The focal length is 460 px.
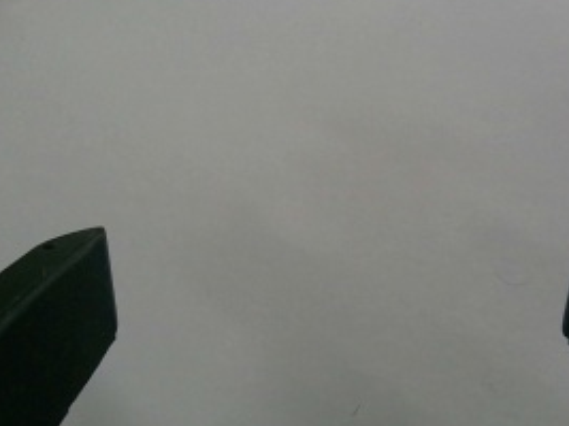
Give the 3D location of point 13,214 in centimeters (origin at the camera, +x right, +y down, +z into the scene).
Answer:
(-13.5, 0.1, 23.3)

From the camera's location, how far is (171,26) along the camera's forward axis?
0.962 ft

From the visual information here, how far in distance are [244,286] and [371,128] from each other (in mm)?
100

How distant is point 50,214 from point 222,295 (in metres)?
0.102

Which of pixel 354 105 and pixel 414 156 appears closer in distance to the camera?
pixel 414 156

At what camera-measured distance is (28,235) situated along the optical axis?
225 mm

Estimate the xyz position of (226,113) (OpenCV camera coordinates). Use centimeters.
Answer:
(-3.0, -5.3, 24.8)

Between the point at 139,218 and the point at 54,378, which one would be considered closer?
the point at 54,378

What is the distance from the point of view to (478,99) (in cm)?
22.9

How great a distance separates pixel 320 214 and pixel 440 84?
9.7 cm

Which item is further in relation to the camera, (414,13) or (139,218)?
(414,13)

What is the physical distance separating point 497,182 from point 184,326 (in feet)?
0.490

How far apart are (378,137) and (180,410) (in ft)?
0.490

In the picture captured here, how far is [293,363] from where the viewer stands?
0.176 meters

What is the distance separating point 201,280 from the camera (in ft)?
0.656

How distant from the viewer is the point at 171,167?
0.235 m

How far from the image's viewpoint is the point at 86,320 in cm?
8.2

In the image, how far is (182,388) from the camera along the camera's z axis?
0.581 feet

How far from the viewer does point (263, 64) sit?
264 mm

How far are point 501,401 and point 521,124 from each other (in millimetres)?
128

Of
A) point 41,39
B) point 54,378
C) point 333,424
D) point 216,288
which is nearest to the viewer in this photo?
point 54,378

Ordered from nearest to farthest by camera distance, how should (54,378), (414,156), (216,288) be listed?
(54,378), (216,288), (414,156)

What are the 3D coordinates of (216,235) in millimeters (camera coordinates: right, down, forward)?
(-31, 10, 211)
